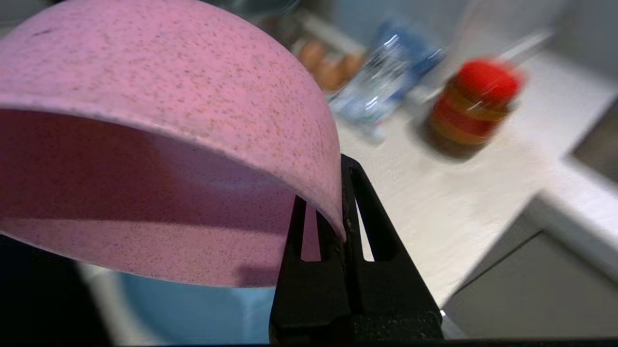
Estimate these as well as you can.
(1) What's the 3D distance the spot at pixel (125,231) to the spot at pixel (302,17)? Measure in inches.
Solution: Approximately 23.5 inches.
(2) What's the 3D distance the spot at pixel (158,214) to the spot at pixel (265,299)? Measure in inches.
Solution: Approximately 5.8 inches.
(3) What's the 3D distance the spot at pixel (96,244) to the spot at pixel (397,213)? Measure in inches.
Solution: Approximately 12.1 inches.
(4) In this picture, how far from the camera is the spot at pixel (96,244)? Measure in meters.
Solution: Around 0.156 meters.
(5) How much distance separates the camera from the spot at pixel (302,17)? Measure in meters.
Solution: It's about 0.638 meters away.
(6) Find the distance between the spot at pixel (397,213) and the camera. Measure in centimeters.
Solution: Its depth is about 37.7 centimeters.
